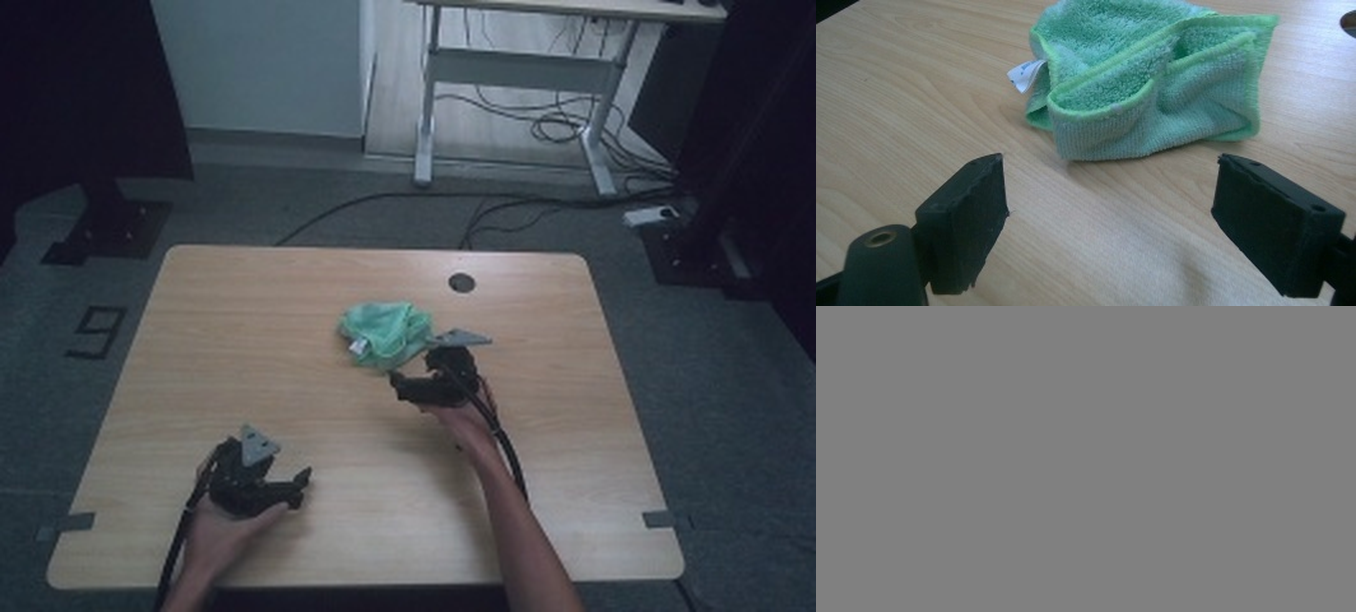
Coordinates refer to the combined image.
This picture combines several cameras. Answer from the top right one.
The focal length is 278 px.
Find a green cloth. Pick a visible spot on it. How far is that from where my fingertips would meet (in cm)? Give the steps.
Where the fingertips would meet: at (1107, 168), depth ≈ 11.2 cm
Green cloth: at (1147, 83), depth ≈ 14.1 cm
Ahead = object depth − fingertip depth = 14.1 − 11.2 = 2.9 cm
Right of the fingertips ≈ 2.3 cm
Down from the fingertips ≈ -4.2 cm
Straight-line distance = √(ahead² + right² + down²) = √(2.9² + 2.3² + (-4.2)²) = 5.6 cm
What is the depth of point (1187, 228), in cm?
13.6
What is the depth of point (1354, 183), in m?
0.138
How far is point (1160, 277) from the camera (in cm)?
12.5
